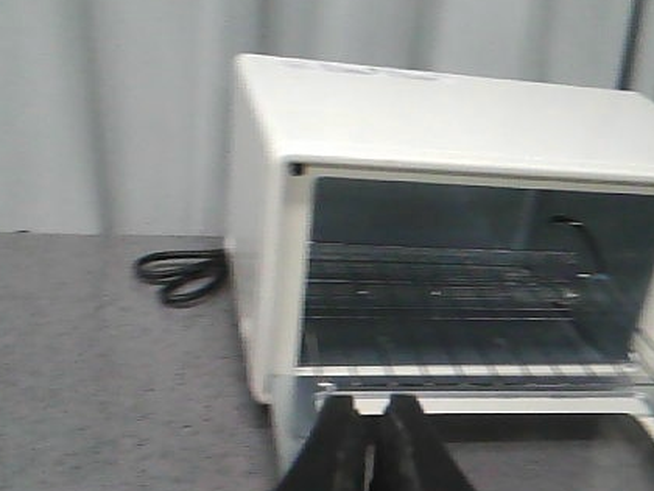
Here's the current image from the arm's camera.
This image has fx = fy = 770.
does the point at (164, 60) sit closer to the lens than the point at (259, 441) does
No
does the point at (119, 298) sit closer to the lens than the point at (410, 482) does
No
does the point at (609, 328) sit closer to the lens than the point at (404, 406) does
No
Give an estimate of the distance between the point at (259, 441) and the point at (61, 228). I need it in inches. Digits only.
13.1
How far is the point at (164, 60) to the point at (609, 328), in inches? Digits only.
17.3
the depth at the point at (61, 228), in inches? Digits only.
28.9
What's the spatial distance between the point at (119, 298) and the point at (410, 482), in inches? Digits only.
23.2
